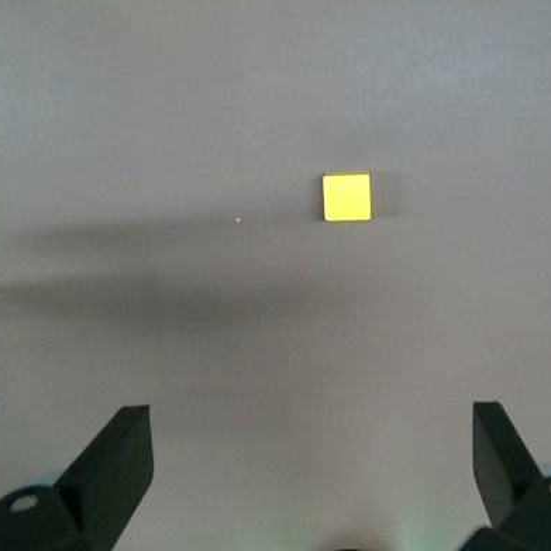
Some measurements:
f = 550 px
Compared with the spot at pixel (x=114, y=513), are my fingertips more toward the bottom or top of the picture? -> Top
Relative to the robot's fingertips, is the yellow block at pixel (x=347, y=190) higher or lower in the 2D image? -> Higher
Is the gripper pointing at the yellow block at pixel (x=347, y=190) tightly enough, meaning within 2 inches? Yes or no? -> Yes
